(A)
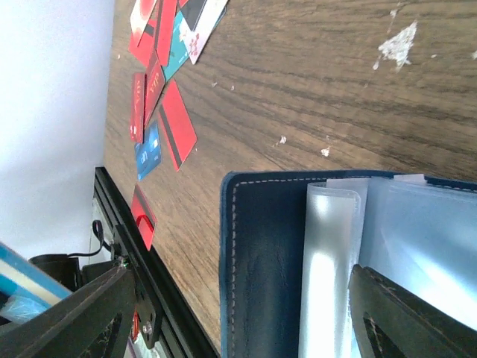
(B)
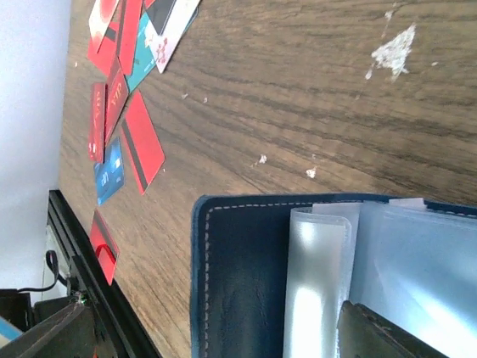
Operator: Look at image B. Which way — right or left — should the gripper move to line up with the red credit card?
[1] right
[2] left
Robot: [2]
